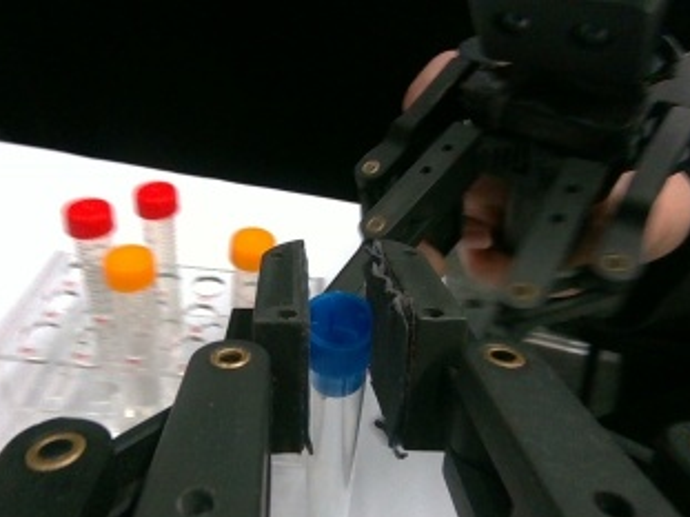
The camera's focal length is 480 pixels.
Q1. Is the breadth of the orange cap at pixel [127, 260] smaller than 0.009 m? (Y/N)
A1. N

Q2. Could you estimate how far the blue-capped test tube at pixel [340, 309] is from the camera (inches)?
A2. about 3.6 in

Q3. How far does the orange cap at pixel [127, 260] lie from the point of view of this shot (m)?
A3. about 0.197 m

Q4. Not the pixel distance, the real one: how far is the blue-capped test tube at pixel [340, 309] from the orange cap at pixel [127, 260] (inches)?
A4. about 5.1 in

